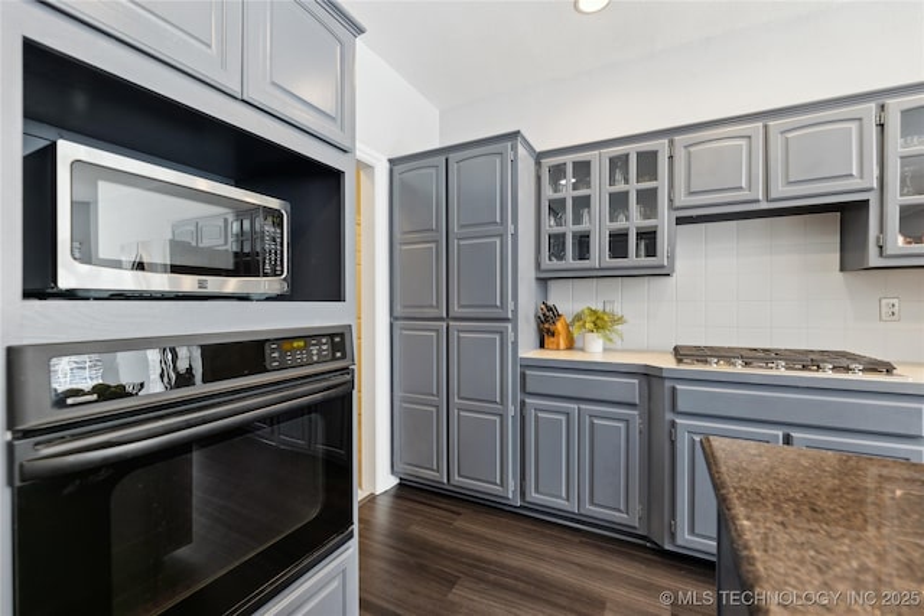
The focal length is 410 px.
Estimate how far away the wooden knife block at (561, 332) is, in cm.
264.5
